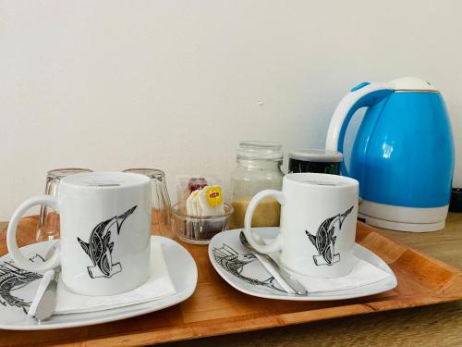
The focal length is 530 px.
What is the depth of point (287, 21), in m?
0.759
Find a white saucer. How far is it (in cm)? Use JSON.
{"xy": [268, 283], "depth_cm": 51.6}
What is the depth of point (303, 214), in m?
0.529
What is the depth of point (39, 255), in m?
0.552
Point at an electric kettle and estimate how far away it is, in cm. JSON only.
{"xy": [398, 153], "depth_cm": 69.5}
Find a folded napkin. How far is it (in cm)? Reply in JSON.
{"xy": [109, 302], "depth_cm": 46.7}
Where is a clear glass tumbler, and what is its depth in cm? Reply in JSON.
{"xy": [47, 212], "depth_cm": 64.6}
